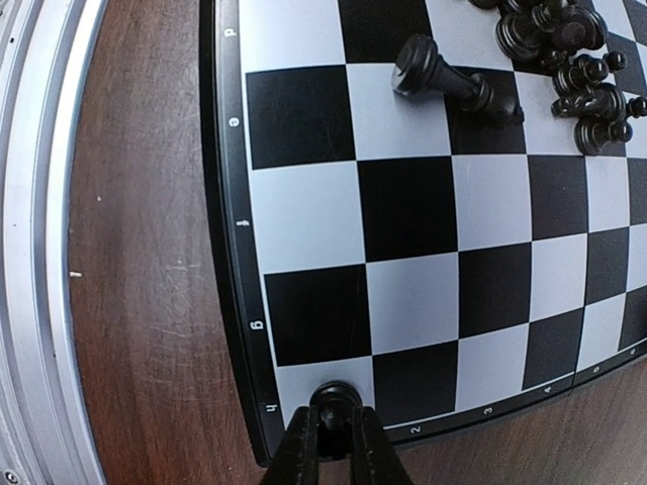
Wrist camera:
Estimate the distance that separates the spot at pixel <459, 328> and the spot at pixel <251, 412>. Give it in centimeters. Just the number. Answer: 8
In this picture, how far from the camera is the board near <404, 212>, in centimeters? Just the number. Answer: 10
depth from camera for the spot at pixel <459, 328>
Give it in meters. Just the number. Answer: 0.11
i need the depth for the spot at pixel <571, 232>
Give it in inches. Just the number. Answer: 4
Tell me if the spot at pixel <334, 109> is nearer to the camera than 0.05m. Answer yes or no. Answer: No.
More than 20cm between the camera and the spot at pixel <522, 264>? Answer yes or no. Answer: No.
